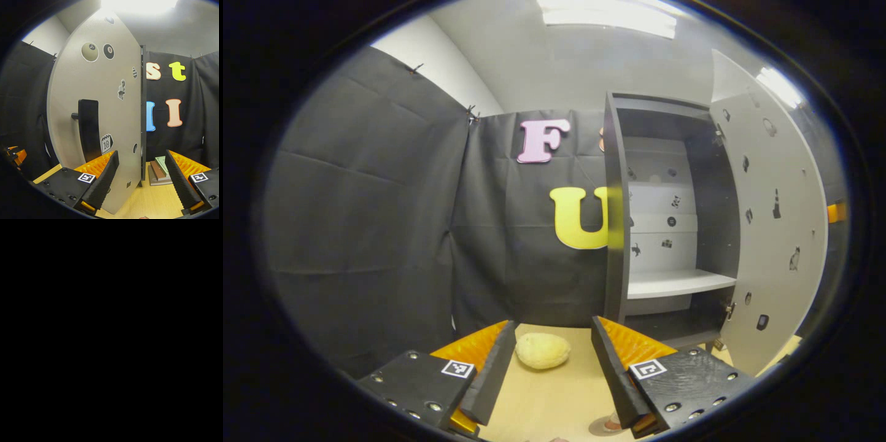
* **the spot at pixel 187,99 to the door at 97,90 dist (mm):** 955
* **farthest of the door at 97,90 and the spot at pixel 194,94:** spot at pixel 194,94
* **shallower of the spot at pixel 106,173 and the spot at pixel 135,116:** spot at pixel 106,173
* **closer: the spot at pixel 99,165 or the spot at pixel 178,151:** spot at pixel 99,165
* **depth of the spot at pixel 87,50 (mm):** 172
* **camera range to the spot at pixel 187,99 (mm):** 755
